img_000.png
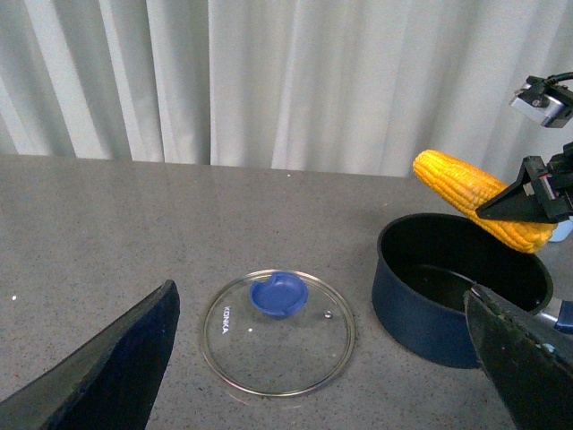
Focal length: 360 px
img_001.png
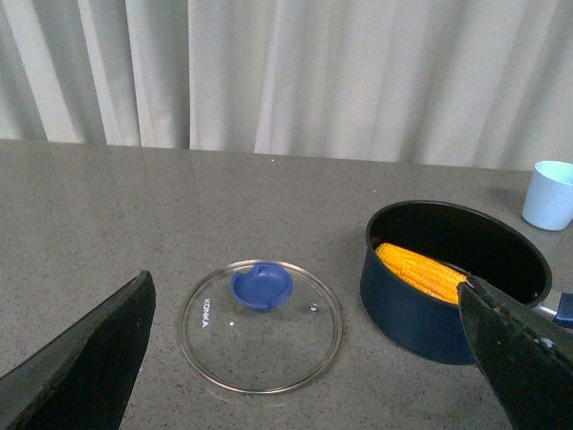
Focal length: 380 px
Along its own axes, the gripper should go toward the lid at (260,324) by 1 in left and 9 in down.
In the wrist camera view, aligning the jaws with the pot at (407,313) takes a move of 5 in right and 7 in down.
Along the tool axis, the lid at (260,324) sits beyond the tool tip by 8 in.
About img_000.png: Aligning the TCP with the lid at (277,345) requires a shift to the left.
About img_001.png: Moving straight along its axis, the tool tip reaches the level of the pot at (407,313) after 7 in.
